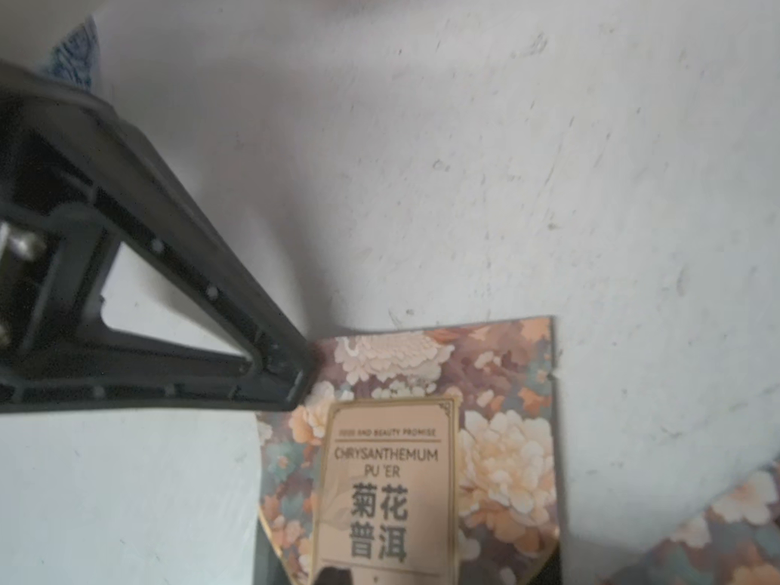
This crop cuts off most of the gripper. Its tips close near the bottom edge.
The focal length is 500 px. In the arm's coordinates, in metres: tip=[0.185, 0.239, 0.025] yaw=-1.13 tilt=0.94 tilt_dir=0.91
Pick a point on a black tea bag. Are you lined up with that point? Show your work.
Black tea bag: pixel (404, 484)
Going straight down, the gripper lands at: (413, 568)
Offset right in the picture ≈ -0.002 m
Offset up in the picture ≈ 0.015 m
Picture right, in the arm's axes = (cos(yaw), sin(yaw)) = (cos(-1.13), sin(-1.13)) = (0.427, -0.904)
Picture up, in the arm's axes = (-sin(yaw), cos(yaw)) = (0.904, 0.427)
Move = offset right × picture right + offset up × picture up = -0.002 × (0.427, -0.904) + 0.015 × (0.904, 0.427) = (0.013, 0.008) m
Target = tip + move = (0.185, 0.239) + (0.013, 0.008) = (0.198, 0.247) m
Length of the move = √(0.013² + 0.008²) = 0.015 m
Lined up (within 0.02 m)? 0.015 < 0.02, so yes
